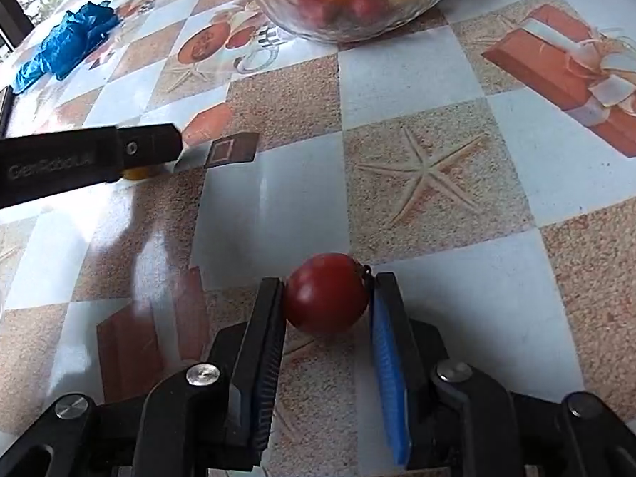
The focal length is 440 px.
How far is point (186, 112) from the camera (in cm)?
23.9
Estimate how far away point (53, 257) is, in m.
0.195
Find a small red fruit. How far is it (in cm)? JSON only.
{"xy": [326, 291], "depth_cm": 10.8}
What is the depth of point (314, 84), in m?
0.216
